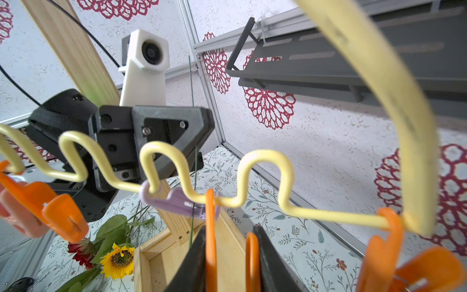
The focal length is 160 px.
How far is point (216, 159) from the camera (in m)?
0.74
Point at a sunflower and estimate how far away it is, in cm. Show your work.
Location: (117, 263)
Edge pixels: (116, 278), (118, 246)
Apparent size = sqrt((118 - 116)^2 + (278 - 246)^2) = 32 px
Physical size: about 7.7 cm
Depth = focal length * physical size / apparent size = 160 * 7.7 / 32 = 38.5 cm
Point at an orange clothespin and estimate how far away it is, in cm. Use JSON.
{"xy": [253, 276], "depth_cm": 7.3}
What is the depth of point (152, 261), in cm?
42.3
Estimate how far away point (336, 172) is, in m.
0.36
